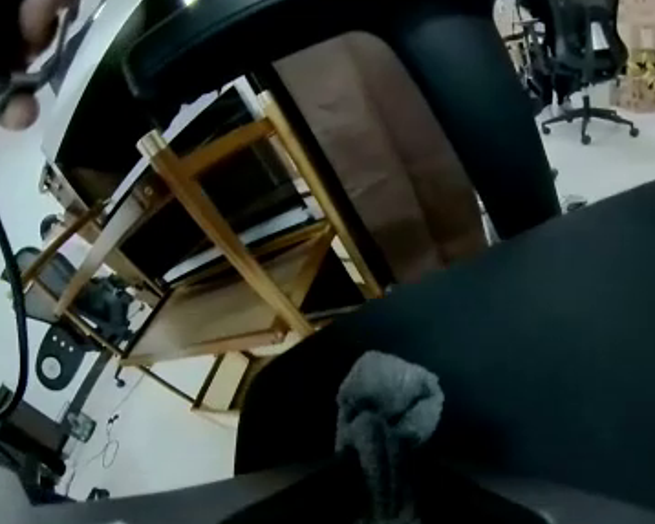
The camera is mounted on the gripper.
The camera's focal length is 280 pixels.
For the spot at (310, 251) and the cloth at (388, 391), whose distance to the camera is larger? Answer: spot at (310, 251)
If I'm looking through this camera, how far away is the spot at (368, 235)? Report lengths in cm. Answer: 59.6
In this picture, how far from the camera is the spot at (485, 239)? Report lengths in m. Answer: 0.558
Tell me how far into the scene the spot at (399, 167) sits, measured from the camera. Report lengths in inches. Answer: 21.2
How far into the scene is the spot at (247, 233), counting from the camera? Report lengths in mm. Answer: 723
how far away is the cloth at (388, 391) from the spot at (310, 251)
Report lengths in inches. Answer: 16.3
